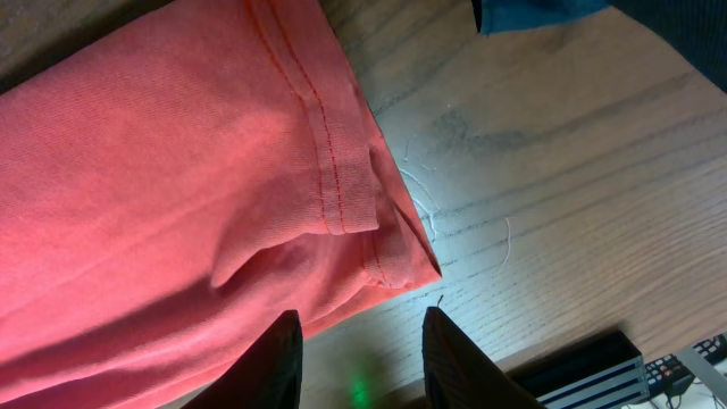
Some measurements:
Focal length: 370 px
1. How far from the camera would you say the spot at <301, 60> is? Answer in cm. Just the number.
12.8
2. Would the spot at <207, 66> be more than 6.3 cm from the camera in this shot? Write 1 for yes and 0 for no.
1
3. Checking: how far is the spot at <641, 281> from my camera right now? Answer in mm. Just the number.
228
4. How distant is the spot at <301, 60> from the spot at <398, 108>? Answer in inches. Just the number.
1.7
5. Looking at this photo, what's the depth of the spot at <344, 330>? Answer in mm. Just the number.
215
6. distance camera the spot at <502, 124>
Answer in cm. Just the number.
16.0
